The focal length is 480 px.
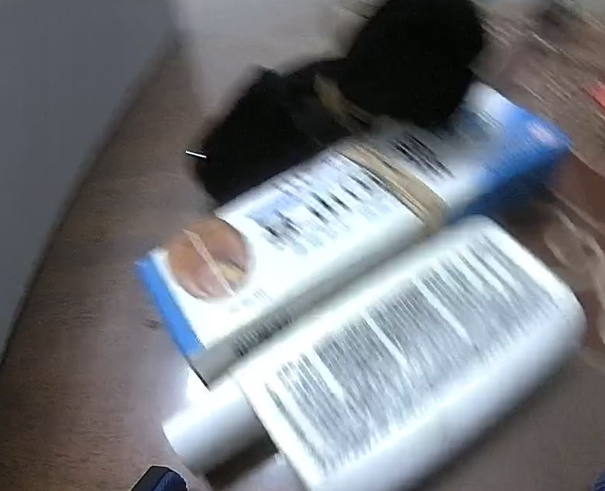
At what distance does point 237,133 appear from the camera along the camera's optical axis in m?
0.174

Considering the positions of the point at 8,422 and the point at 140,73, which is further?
the point at 140,73

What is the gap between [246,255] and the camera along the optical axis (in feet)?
0.453

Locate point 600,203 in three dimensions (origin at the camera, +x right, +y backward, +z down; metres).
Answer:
(0.115, -0.163, -0.021)

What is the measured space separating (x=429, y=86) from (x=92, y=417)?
0.154m

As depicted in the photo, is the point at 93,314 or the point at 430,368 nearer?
the point at 430,368

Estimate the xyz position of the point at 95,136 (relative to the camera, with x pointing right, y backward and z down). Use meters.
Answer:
(-0.113, -0.242, -0.062)

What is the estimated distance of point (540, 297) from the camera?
0.118 metres

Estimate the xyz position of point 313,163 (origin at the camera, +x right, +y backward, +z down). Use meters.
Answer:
(0.003, -0.160, -0.027)

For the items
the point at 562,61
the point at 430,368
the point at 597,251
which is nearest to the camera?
the point at 430,368

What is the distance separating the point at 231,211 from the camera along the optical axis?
151 millimetres

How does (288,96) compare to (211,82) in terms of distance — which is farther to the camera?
(211,82)

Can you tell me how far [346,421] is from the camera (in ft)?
0.346

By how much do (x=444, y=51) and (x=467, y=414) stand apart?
0.115 meters

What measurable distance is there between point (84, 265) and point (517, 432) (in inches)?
6.77

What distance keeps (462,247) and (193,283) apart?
77 mm

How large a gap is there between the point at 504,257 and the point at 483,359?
3.4 cm

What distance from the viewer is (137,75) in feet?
0.928

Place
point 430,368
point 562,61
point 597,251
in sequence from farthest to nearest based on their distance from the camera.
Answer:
point 562,61 > point 597,251 > point 430,368

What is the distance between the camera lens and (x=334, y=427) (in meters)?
0.105

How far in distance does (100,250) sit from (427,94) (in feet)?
0.459

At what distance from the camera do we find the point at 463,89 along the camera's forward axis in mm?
156

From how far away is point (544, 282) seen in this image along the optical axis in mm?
121
